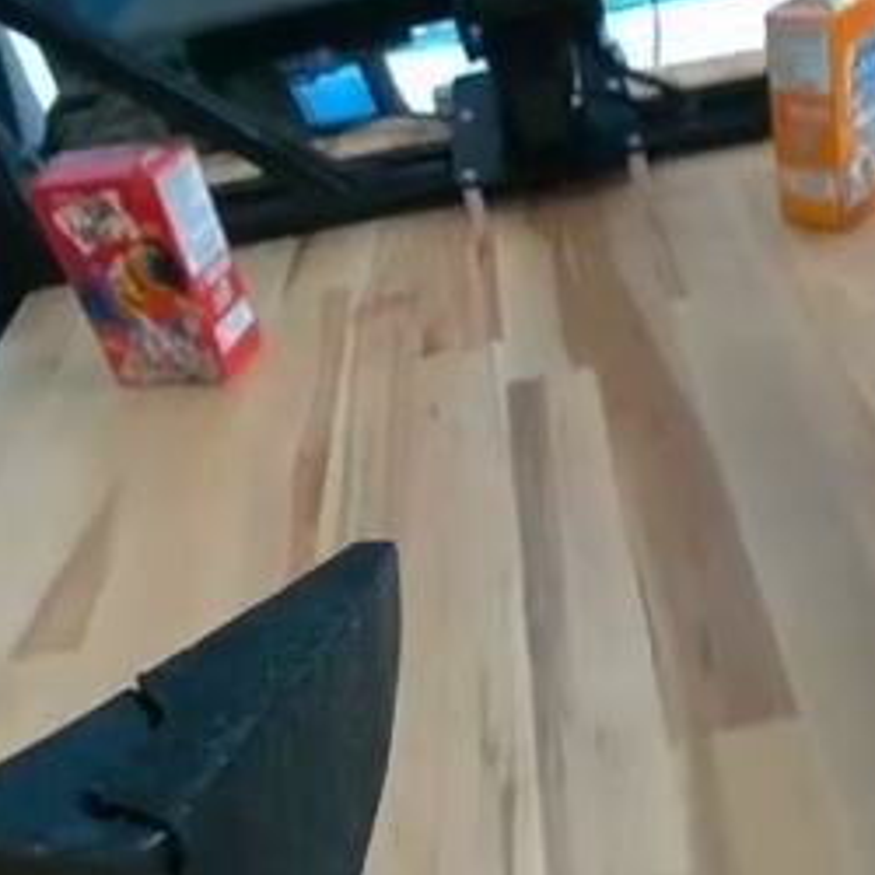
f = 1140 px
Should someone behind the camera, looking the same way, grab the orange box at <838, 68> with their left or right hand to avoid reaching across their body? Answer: Right.
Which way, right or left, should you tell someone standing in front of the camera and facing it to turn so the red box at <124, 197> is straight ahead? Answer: Right.
